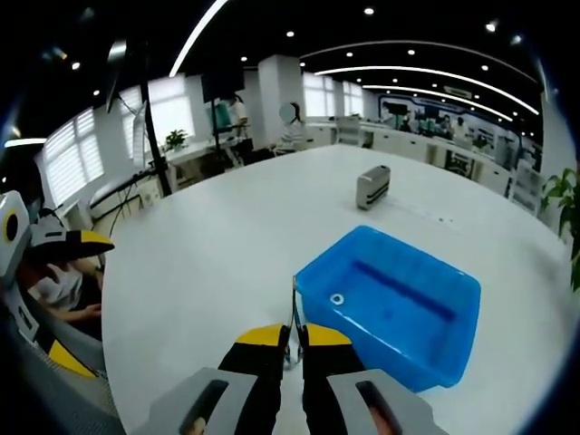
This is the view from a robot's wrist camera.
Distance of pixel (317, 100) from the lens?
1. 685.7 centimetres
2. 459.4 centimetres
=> 2
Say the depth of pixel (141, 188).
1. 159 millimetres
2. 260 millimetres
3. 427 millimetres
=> 3
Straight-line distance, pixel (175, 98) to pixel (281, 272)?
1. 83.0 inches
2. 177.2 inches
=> 2
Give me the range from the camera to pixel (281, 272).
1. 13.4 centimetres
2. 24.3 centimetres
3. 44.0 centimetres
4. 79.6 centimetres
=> 2
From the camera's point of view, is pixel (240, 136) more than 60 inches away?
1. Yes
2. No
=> 1
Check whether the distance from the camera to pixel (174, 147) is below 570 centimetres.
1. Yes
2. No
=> 1
